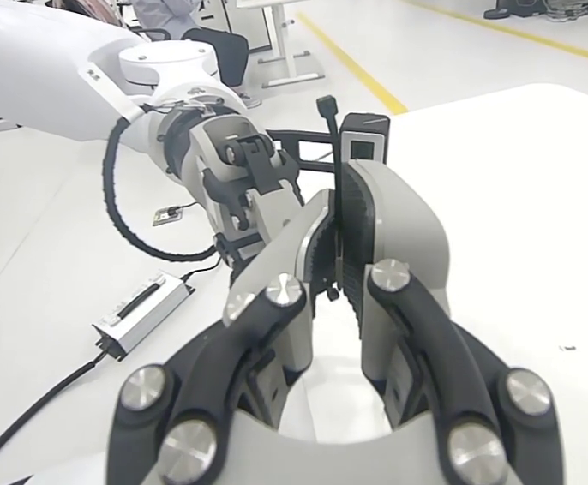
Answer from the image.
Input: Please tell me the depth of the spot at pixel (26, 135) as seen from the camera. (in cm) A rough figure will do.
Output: 295 cm.
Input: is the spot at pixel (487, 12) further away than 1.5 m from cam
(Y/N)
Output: Y.
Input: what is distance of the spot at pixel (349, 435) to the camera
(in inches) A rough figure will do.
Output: 12 in.
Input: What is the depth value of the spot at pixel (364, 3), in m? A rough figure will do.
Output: 4.52 m.
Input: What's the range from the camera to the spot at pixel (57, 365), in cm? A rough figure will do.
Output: 131 cm.
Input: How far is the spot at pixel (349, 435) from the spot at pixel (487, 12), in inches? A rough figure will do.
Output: 166 in.
